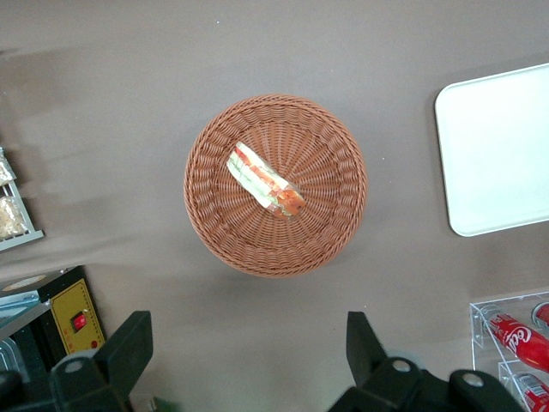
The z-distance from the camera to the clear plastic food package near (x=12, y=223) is 567 mm.
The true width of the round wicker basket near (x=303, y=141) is 291 mm.
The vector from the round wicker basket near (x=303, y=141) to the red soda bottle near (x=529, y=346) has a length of 491 mm.
